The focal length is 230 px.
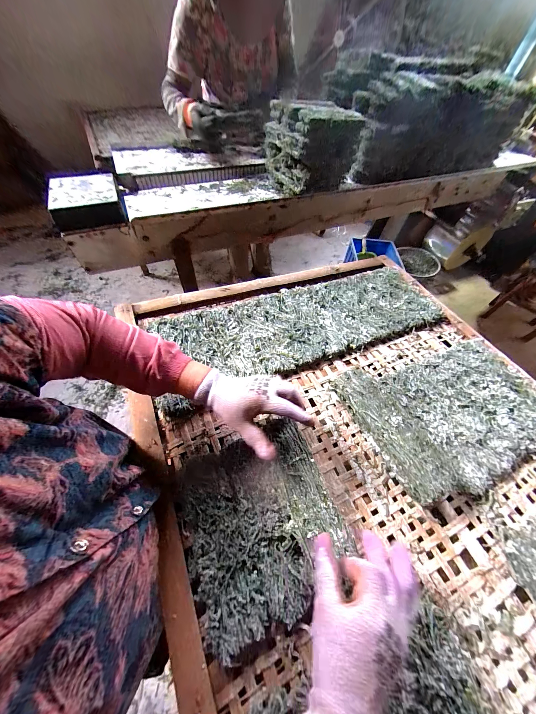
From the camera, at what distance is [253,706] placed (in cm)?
25.1

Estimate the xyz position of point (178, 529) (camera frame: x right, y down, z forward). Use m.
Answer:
(-0.124, 0.239, 0.324)

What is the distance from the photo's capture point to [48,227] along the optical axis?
6.605 ft

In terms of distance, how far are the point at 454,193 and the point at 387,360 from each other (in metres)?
1.529

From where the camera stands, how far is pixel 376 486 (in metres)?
0.366

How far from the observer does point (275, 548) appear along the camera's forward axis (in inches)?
12.18

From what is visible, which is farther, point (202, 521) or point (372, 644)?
point (202, 521)

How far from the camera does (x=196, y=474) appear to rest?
35.0cm

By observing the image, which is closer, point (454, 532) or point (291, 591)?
point (291, 591)

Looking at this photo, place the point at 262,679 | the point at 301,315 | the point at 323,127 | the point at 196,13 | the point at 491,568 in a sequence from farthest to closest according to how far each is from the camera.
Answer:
1. the point at 196,13
2. the point at 323,127
3. the point at 301,315
4. the point at 491,568
5. the point at 262,679

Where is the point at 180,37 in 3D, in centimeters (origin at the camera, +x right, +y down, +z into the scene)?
(-34.5, -126.5, 92.8)

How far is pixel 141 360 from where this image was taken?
30.7 centimetres

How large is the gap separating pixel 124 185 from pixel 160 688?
1806 mm

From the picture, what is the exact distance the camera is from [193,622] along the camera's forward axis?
0.277 metres

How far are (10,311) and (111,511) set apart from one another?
0.221 m

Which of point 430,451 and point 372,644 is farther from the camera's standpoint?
point 430,451

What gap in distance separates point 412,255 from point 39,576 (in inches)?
107.03

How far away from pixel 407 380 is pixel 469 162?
1.205 m

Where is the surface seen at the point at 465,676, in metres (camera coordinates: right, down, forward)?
(0.211, 0.341, 0.250)

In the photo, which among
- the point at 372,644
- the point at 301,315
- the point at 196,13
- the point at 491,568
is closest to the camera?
the point at 372,644

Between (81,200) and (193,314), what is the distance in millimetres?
655

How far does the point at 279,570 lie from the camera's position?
0.971ft

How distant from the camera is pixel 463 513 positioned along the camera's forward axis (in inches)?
13.78
